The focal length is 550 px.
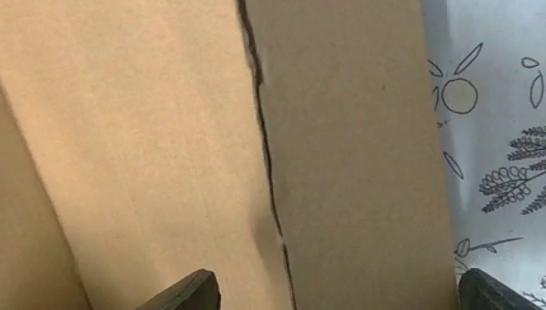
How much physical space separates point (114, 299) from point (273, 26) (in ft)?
0.534

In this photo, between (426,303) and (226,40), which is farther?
(226,40)

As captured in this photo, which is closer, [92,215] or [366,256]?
[366,256]

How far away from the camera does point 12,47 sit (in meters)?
0.202

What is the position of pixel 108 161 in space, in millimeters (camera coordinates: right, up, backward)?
(-55, -3, -195)

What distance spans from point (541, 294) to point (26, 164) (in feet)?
0.602

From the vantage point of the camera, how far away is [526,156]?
0.130 metres

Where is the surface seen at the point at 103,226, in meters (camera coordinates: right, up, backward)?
(-0.062, -0.027, -0.210)

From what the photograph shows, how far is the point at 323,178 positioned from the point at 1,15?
0.147 metres

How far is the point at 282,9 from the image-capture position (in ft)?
0.318

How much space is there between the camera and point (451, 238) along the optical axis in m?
0.134

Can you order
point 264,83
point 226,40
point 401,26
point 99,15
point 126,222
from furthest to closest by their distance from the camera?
1. point 126,222
2. point 99,15
3. point 226,40
4. point 401,26
5. point 264,83

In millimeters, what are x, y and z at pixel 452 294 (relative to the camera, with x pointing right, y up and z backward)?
(46, -36, -134)

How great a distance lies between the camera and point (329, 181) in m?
0.104

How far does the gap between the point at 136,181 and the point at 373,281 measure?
0.342 ft

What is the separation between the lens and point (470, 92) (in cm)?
13.4

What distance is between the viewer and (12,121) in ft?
0.701

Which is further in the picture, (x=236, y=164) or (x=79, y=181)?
(x=79, y=181)

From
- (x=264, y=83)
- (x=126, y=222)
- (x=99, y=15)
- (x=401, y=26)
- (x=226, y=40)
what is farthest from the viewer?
(x=126, y=222)

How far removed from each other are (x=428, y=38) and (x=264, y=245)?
0.251 feet

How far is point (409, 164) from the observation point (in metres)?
0.121

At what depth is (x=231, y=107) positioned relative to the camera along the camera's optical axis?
0.519ft

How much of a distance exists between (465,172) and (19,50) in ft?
0.501
